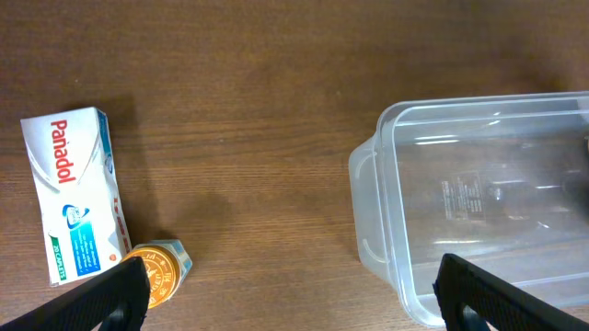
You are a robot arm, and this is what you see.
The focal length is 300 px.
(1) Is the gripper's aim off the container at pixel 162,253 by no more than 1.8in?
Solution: no
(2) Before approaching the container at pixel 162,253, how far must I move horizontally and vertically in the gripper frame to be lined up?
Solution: left 3.3in, down 2.4in
